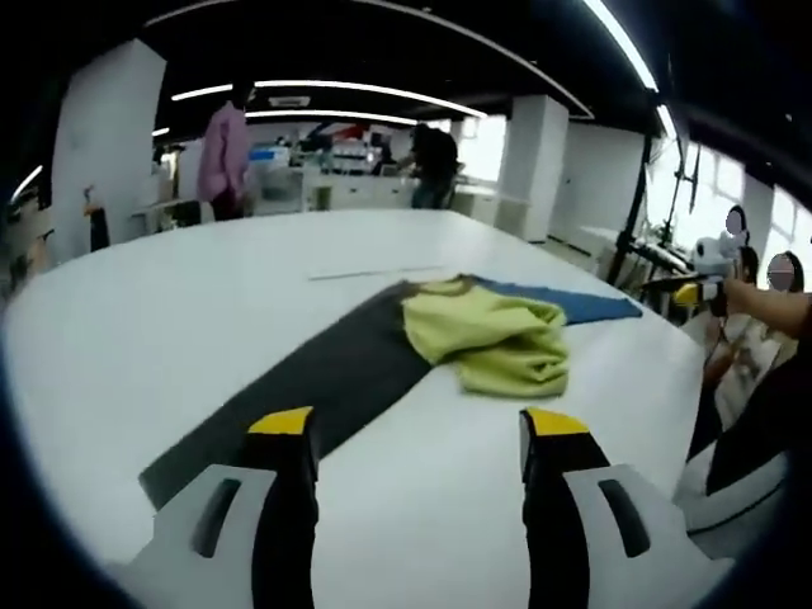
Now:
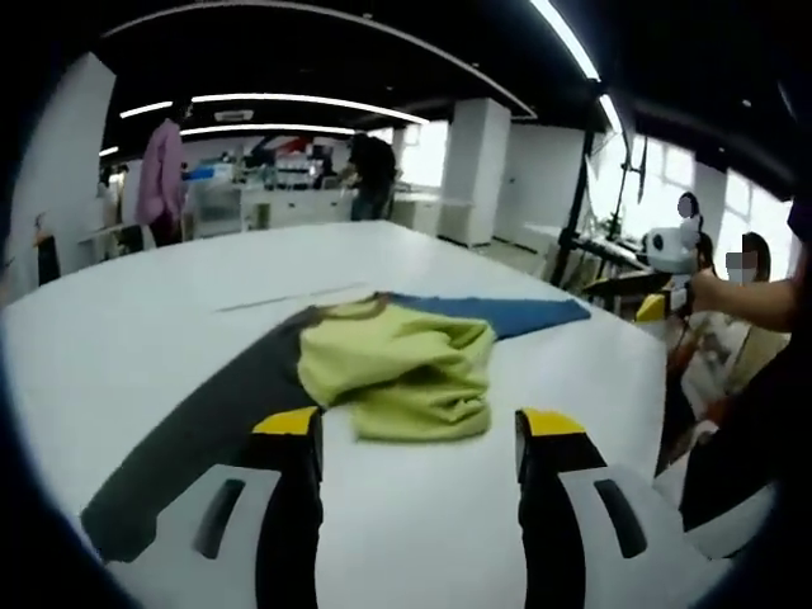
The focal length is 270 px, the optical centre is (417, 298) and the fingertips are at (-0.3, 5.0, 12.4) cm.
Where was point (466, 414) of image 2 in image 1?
[552, 375]
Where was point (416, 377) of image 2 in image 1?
[510, 344]
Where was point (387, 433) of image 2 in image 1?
[488, 387]
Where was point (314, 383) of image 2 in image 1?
[422, 344]
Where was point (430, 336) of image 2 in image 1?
[524, 311]
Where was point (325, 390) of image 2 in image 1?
[433, 350]
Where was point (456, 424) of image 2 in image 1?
[543, 383]
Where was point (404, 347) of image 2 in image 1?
[501, 318]
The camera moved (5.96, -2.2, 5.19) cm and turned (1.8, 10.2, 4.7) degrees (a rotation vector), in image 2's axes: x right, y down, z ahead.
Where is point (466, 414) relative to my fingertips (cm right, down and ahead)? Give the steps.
Same point in image 1: (552, 375)
Lens distortion: large, but it has little effect on this depth
With the camera's turn undone = (552, 375) rotated by (-1.8, -10.2, -4.7) degrees = (503, 370)
Shift in y = 370 − 414 = -44 px
Pixels from centre = 370 − 298 = 72 px
Depth = (focal length × move down − pixels from centre × move ahead) ÷ shift = (270 × (-2.2) − 72 × 5.19) ÷ (-44) = (-594 − 373.68) ÷ (-44) = -967.68 ÷ (-44) = 22.0 cm
Right of the camera ≈ 4.3 cm
Down from the camera ≈ 10.2 cm
From the fingertips = (right, down, depth) − fingertips = (4.3, 10.2, 22.0) − (-0.3, 5.0, 12.4) = (4.6, 5.2, 9.6) cm
Between the fingers? no
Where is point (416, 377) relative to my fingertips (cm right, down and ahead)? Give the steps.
Same point in image 1: (510, 344)
Lens distortion: too large to triangulate
Depth ≈ 25.3 cm
Right of the camera ≈ -0.1 cm
Down from the camera ≈ 7.7 cm
From the fingertips = (right, down, depth) − fingertips = (-0.1, 7.7, 25.3) − (-0.3, 5.0, 12.4) = (0.2, 2.7, 12.9) cm
Between the fingers? no
